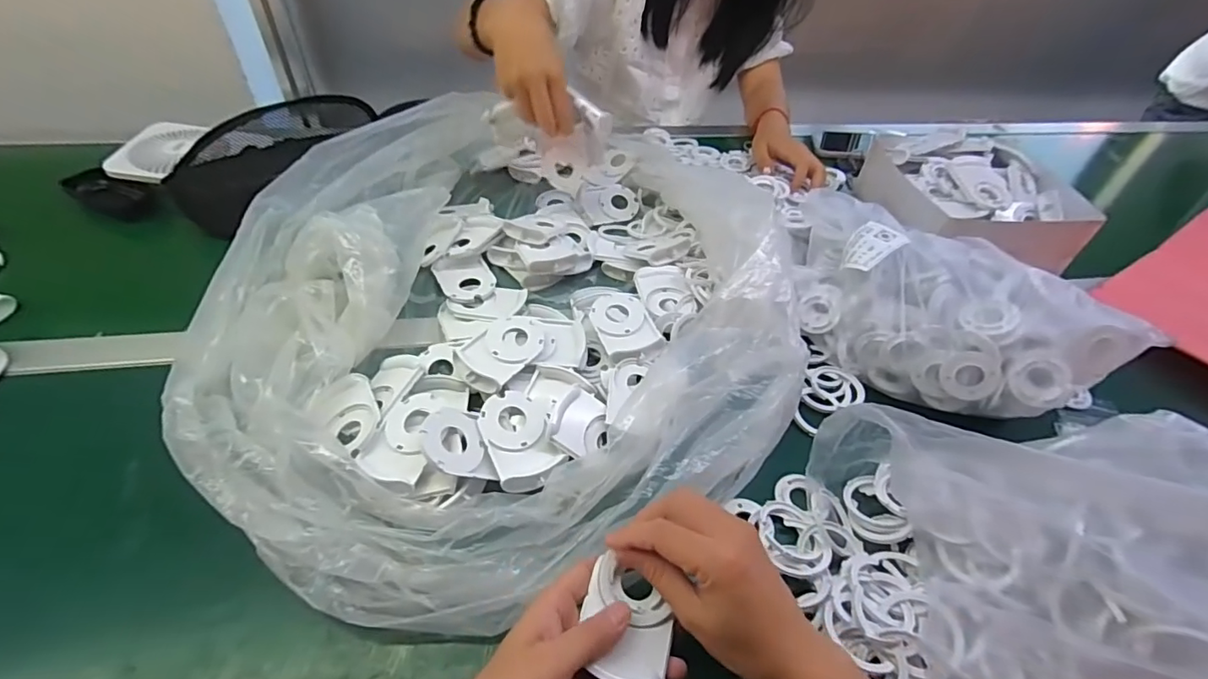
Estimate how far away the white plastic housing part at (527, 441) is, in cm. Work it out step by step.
Endpoints: (504, 391), (541, 486)
True size ≈ 8.6 cm
Apparent size = √((541 - 504)² + (486 - 391)²) = 102 px
Focal length ≈ 530 px
Distance = focal length · true size / apparent size = 530 · 8.6 / 102 = 44.7 cm
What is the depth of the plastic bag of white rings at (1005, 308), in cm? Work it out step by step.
Endpoints: (804, 217), (1171, 342)
True size ≈ 39.4 cm
Apparent size = √((1171 - 804)² + (342 - 217)²) = 388 px
Distance = focal length · true size / apparent size = 530 · 39.4 / 388 = 53.8 cm
